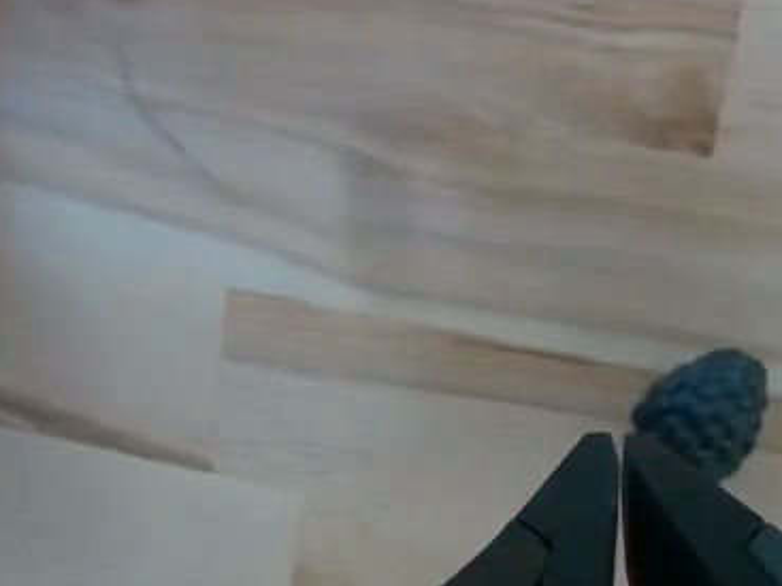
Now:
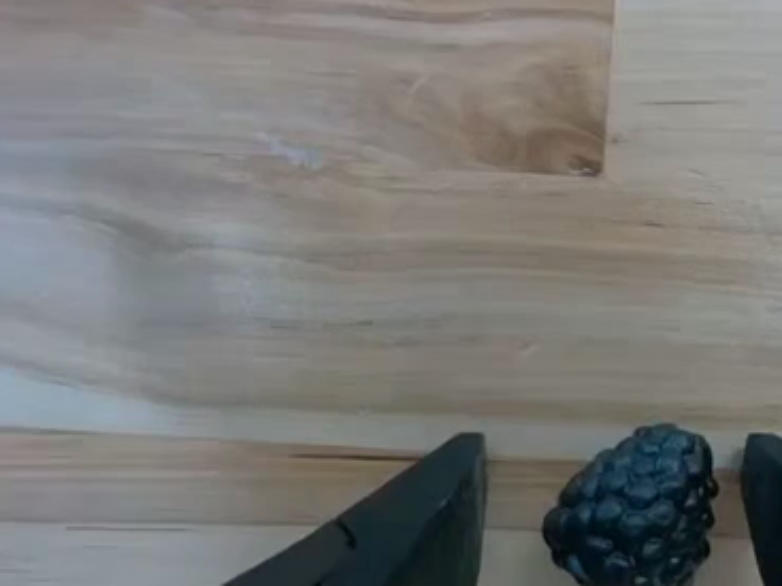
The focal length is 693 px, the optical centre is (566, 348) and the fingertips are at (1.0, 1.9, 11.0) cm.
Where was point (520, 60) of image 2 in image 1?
[660, 63]
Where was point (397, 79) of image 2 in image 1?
[567, 69]
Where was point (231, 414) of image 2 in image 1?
[416, 305]
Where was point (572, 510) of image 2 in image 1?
[655, 402]
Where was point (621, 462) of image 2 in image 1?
[695, 375]
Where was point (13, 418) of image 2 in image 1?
[262, 287]
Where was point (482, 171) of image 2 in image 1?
[622, 143]
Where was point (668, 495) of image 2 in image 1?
[728, 394]
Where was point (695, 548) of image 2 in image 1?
[745, 440]
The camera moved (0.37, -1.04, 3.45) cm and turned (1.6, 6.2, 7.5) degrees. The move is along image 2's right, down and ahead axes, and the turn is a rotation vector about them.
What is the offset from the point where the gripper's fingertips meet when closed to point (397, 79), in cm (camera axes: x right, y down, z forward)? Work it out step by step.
Match in image 1: (567, 69)
Lens distortion: small
With the camera's turn undone = (567, 69) rotated by (-1.6, -6.2, -7.5) degrees = (457, 96)
Parallax in x = 457 - 397 = 60 px
Pixels from centre = 457 - 566 = -109 px
Depth = (focal length * move right - pixels from centre * move ahead) / parallax = (693 * 0.37 - (-109) * 3.45) / 60 = (256.41 - (-376.05)) / 60 = 632.46 / 60 = 10.5 cm
Right of the camera = (x - centre x) * depth / focal length = (397 - 566) * 10.5 / 693 = -2.6 cm
Down from the camera = (y - centre y) * depth / focal length = (79 - 348) * 10.5 / 693 = -4.1 cm
Offset = (right, down, depth) - fingertips = (-2.6, -4.1, 10.5) - (1.0, 1.9, 11.0) = (-3.6, -6.0, -0.5) cm
Between the fingers? no
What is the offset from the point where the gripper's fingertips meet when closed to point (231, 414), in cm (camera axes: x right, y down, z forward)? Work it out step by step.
Match in image 1: (416, 305)
Lens distortion: small
With the camera's turn undone = (416, 305) rotated by (-1.6, -6.2, -7.5) degrees = (332, 349)
Parallax in x = 332 - 231 = 101 px
Pixels from centre = 332 - 566 = -234 px
Depth = (focal length * move right - pixels from centre * move ahead) / parallax = (693 * 0.37 - (-234) * 3.45) / 101 = (256.41 - (-807.3)) / 101 = 1063.71 / 101 = 10.5 cm
Right of the camera = (x - centre x) * depth / focal length = (231 - 566) * 10.5 / 693 = -5.1 cm
Down from the camera = (y - centre y) * depth / focal length = (414 - 348) * 10.5 / 693 = 1.0 cm
Offset = (right, down, depth) - fingertips = (-5.1, 1.0, 10.5) - (1.0, 1.9, 11.0) = (-6.1, -0.9, -0.5) cm
Between the fingers? no
